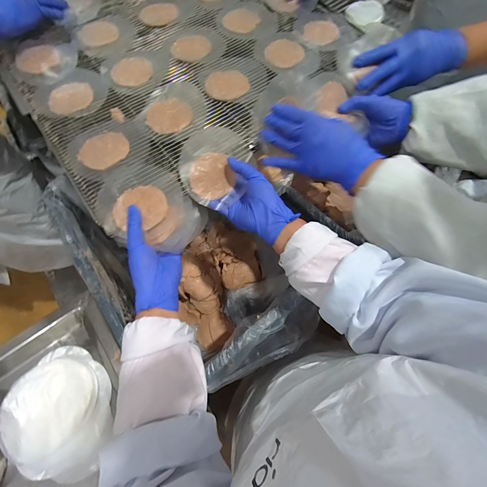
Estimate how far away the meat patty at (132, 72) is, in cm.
48.7
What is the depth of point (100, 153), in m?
0.420
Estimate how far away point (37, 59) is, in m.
0.493
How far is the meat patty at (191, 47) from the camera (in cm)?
51.2
